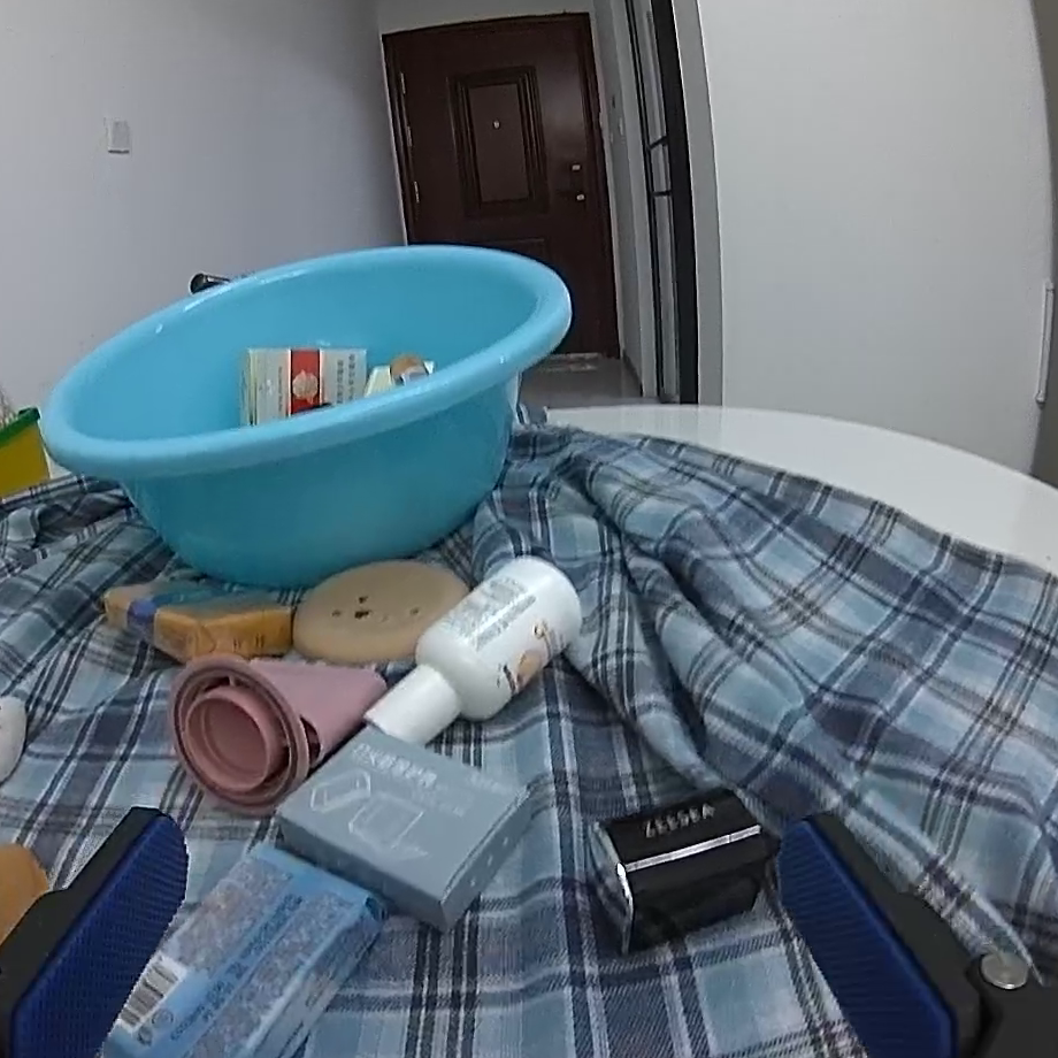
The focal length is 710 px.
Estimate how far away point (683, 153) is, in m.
2.070
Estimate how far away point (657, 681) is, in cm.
24.1
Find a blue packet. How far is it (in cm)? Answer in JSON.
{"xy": [247, 970], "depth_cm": 15.3}
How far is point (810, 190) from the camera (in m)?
1.249
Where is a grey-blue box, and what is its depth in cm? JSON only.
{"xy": [413, 825], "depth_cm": 19.6}
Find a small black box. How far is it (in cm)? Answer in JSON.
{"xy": [688, 866], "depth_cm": 16.3}
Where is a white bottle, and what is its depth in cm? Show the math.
Location: (522, 616)
Edges: (439, 619), (511, 697)
Apparent size = √((511 − 439)² + (697 − 619)²) = 106 px
Physical size ≈ 3.7 cm
Distance = focal length × physical size ÷ apparent size = 710 × 3.7 ÷ 106 = 24.8 cm
